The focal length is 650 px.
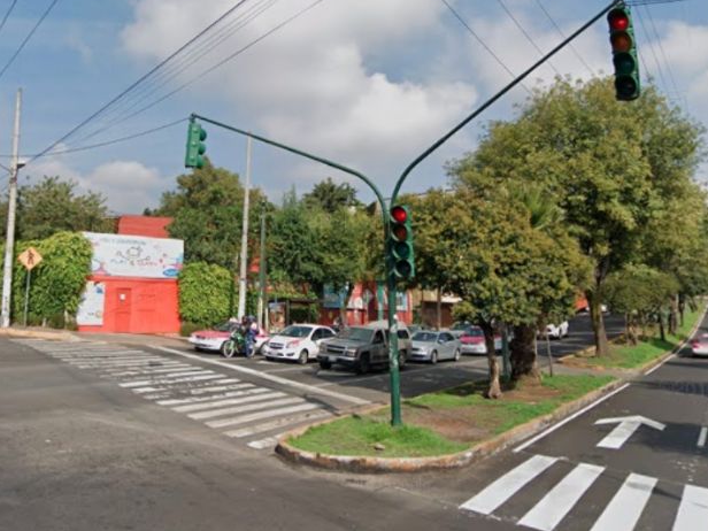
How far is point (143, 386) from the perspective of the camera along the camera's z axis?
15.6 metres

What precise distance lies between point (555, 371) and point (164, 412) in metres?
16.7

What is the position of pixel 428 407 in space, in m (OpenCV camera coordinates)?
(1.65, 3.20, 14.67)

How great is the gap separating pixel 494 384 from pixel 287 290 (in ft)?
79.8

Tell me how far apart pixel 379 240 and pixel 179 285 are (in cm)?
2093

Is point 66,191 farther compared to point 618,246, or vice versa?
point 66,191

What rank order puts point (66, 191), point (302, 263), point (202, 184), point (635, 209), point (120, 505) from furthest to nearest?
point (202, 184) → point (66, 191) → point (302, 263) → point (635, 209) → point (120, 505)

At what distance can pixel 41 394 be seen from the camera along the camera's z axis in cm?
1338

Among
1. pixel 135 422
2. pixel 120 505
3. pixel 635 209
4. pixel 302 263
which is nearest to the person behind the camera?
pixel 120 505

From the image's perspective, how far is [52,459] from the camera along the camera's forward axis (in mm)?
8396

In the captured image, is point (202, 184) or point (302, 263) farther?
point (202, 184)

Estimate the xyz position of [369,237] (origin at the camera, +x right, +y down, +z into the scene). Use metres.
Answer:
(0.39, -0.73, 17.01)

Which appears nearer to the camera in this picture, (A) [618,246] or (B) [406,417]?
(B) [406,417]

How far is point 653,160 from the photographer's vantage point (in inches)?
1086

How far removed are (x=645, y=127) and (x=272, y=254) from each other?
21.1m

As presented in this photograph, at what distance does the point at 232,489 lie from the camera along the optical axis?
25.3 ft

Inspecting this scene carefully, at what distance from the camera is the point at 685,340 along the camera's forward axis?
2076 inches

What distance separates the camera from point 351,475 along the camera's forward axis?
9.03m

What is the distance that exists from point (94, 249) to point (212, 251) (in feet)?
27.5

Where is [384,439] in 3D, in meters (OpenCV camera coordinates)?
(0.48, 2.81, 10.43)

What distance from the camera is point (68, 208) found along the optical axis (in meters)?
45.0

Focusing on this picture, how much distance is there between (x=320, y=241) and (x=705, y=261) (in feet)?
78.2

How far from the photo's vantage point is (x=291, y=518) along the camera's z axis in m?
6.74
